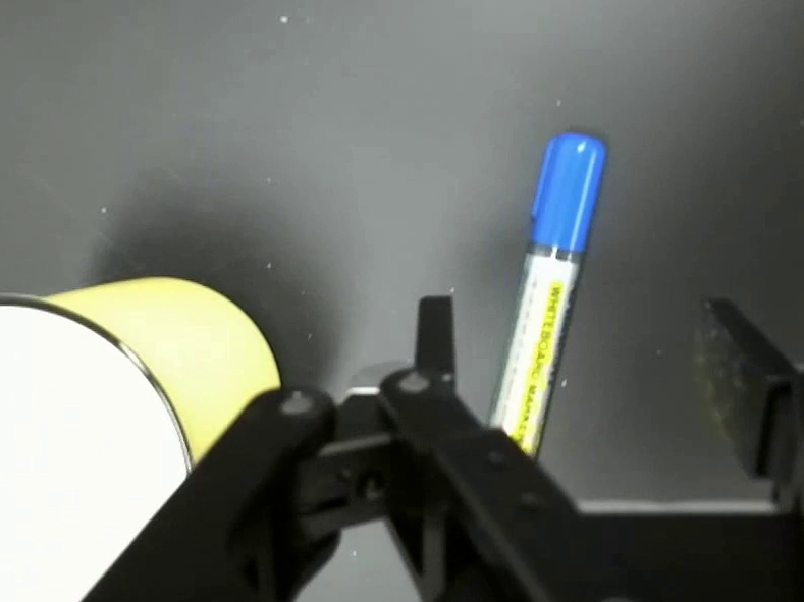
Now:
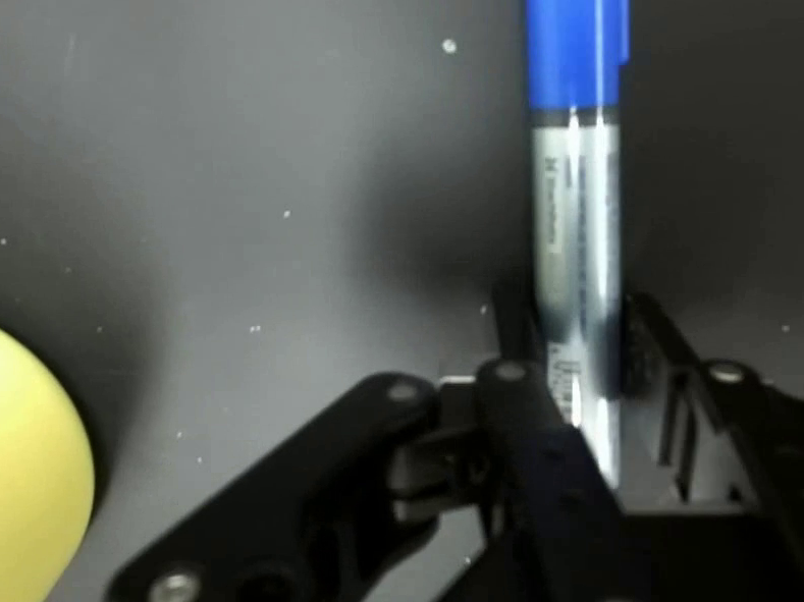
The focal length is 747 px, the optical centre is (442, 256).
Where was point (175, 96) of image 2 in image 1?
[403, 200]
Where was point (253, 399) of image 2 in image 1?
hidden
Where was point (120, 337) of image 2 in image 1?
[321, 343]
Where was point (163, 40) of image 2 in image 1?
[406, 166]
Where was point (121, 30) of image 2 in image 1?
[383, 155]
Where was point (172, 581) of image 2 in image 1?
on the gripper
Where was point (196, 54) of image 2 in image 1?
[423, 179]
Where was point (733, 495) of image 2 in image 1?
on the gripper
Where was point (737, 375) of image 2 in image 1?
on the gripper
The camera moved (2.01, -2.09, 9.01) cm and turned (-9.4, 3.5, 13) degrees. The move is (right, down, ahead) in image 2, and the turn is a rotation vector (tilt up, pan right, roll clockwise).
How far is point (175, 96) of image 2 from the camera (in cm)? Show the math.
Match in image 1: (403, 200)
Lens distortion: small
Without the rotation = (403, 200) rotated by (9.4, -3.5, -13) degrees = (330, 90)
Parallax in x = 330 - 175 = 155 px
Pixels from centre = 330 - 442 = -112 px
Depth = (focal length * move right - pixels from centre * move ahead) / parallax = (747 * 2.01 - (-112) * 9.01) / 155 = (1501.47 - (-1009.12)) / 155 = 2510.59 / 155 = 16.2 cm
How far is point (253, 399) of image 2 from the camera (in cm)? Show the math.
Match in image 1: hidden, so can't triangulate
Depth: about 18.2 cm
